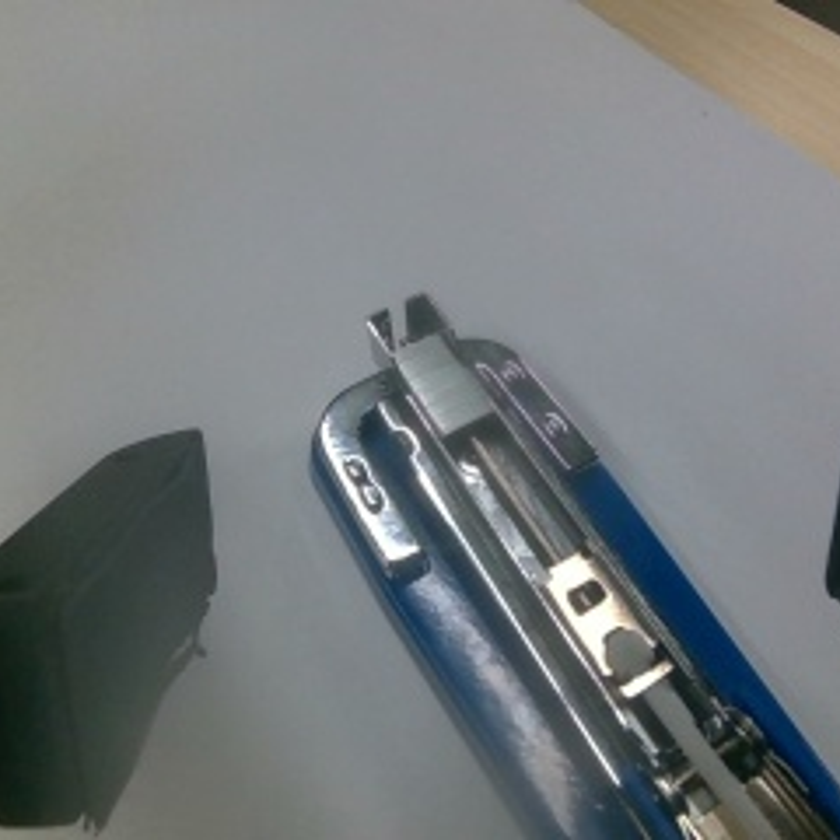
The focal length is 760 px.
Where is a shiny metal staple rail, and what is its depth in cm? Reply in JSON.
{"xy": [635, 736], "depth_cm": 12.0}
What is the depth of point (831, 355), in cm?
19.8
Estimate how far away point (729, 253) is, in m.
0.222
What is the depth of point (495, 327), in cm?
21.0
